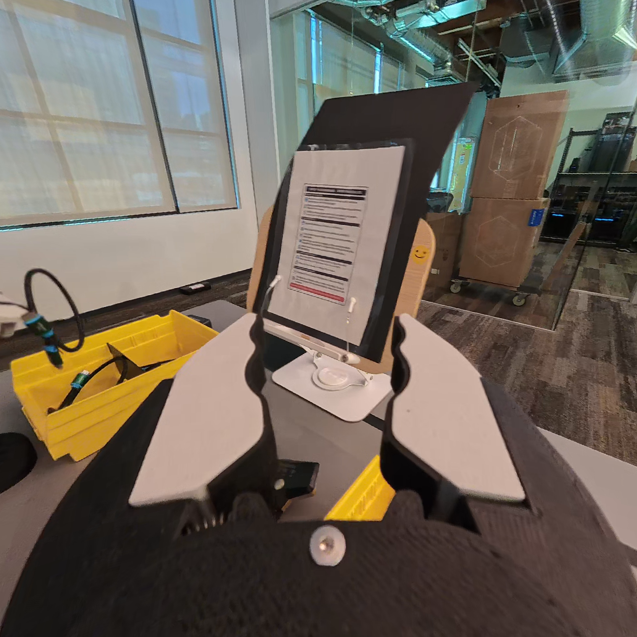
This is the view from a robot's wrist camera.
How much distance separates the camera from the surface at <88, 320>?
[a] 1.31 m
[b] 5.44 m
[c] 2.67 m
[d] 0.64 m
c
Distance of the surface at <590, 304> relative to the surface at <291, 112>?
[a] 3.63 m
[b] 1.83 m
a
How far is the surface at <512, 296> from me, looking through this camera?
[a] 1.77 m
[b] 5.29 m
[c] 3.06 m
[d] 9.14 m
c
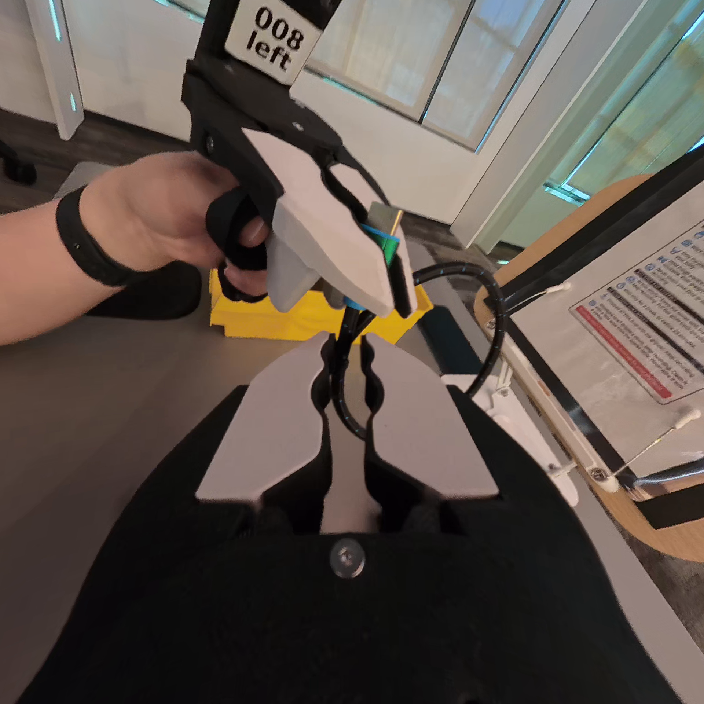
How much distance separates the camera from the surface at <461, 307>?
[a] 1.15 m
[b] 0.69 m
b
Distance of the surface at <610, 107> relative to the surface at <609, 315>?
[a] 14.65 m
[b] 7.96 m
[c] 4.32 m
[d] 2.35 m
c
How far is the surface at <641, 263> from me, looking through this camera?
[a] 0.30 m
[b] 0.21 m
a
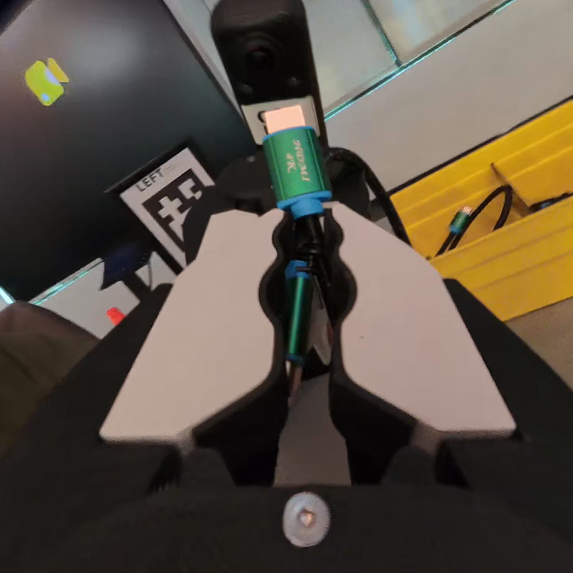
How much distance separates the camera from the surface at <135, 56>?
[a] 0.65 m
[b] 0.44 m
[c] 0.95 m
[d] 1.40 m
d
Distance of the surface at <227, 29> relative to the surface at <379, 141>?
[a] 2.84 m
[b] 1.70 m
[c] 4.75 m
a
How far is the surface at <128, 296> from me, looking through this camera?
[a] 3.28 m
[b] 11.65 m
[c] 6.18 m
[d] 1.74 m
a
